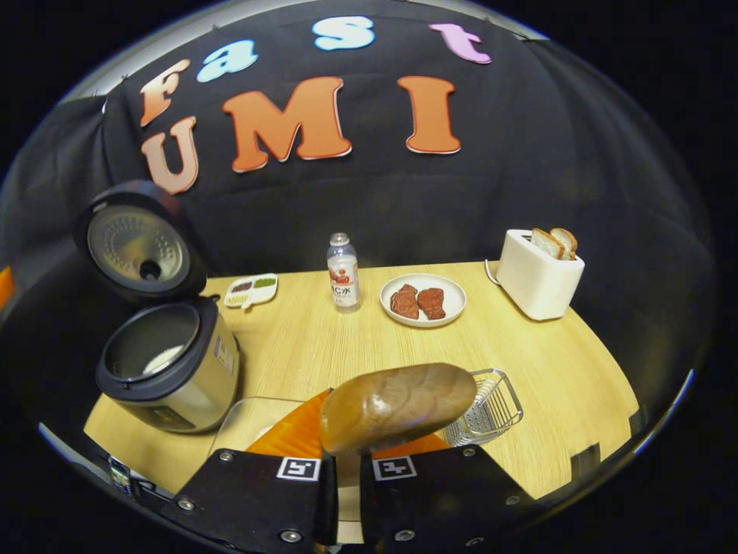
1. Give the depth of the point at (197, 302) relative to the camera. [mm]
320
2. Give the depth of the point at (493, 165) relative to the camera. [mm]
579
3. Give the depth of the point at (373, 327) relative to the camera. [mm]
481
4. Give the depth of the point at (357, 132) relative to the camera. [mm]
542
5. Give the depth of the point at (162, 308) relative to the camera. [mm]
298
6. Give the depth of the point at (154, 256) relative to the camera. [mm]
266
